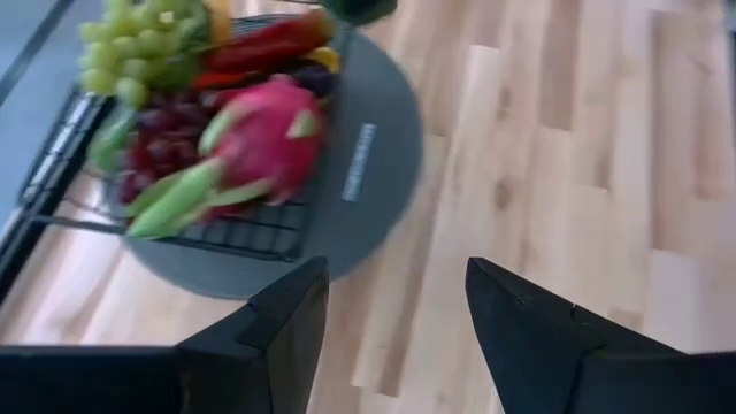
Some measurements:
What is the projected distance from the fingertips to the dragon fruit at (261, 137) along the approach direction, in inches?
approx. 7.3 in
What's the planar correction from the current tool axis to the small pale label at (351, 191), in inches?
1.3 in left, 2.5 in down
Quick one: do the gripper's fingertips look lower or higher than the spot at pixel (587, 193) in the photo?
lower
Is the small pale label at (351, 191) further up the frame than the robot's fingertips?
yes
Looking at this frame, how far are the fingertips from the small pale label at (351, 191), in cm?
approx. 29.9 cm
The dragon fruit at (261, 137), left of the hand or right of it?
left
